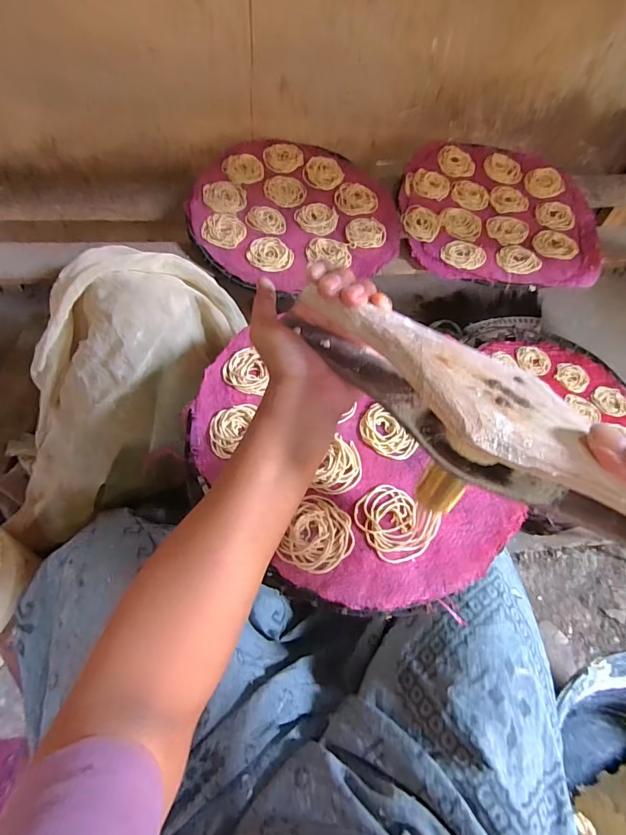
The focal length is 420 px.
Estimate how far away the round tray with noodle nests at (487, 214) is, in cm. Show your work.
Edge pixels: (397, 206), (596, 223)
Real size ≈ 37.1 cm
Size in pixels = √((596 - 397)² + (223 - 206)²) = 200 px
Distance from the camera = focal length × real size / size in pixels = 420 × 37.1 / 200 = 77.9 cm
